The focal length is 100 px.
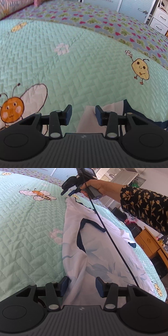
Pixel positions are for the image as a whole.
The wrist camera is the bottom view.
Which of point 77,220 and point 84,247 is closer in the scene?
point 84,247

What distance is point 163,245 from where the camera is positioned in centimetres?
134.6

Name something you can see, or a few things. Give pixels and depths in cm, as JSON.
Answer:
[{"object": "white shirt", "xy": [96, 248], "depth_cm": 27.5}]

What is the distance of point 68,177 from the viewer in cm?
176.1

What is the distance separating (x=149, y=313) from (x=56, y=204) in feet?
1.349

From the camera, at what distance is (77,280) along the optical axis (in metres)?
0.158

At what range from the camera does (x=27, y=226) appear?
0.576 feet

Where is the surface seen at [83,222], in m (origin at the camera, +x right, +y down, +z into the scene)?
(0.000, -0.105, 0.331)

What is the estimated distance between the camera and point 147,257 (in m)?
0.714

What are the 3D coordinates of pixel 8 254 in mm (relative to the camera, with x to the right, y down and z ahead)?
(-115, 3, 114)

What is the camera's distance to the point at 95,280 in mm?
182

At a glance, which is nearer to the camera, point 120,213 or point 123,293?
point 123,293

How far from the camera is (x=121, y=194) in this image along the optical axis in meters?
0.258

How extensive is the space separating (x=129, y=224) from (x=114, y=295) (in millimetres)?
1956

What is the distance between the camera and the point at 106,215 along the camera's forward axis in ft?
2.548

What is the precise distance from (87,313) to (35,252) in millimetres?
135

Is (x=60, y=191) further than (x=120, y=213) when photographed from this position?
No

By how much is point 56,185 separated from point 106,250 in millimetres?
670
